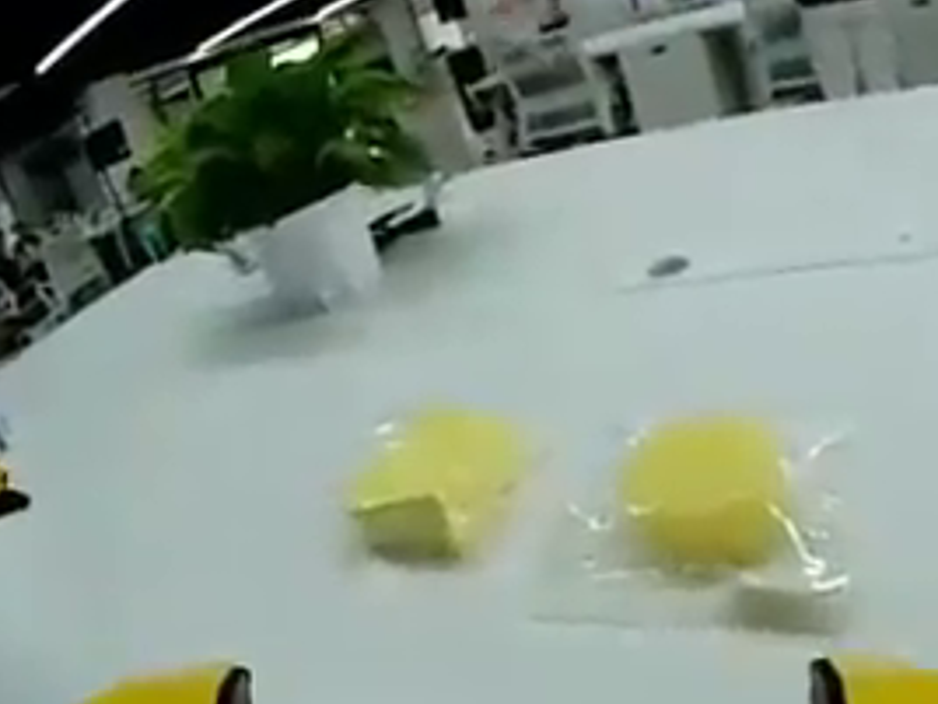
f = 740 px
I need to know whether the bagged yellow block seen at [442, 474] is too wide for fingers that open to 50 mm. Is it? Format: JSON
=> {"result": true}
From the camera's viewpoint, does the bagged yellow block seen at [442, 474] sit closer or farther than the potted plant? Format: JSON
=> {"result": "closer"}
In image coordinates, must the bagged yellow block seen at [442, 474] move up or down to reach the potted plant? Format: JSON
=> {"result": "up"}
